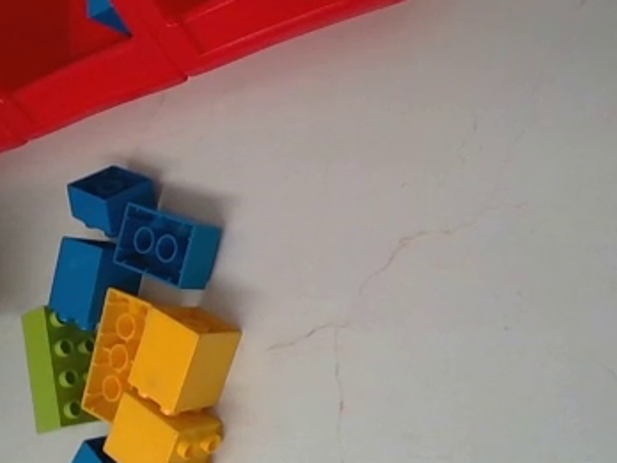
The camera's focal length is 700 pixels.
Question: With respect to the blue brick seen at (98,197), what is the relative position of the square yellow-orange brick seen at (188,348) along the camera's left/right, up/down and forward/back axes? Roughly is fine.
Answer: right: 5cm, down: 7cm, back: 4cm

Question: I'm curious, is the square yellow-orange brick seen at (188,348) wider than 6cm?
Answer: nope

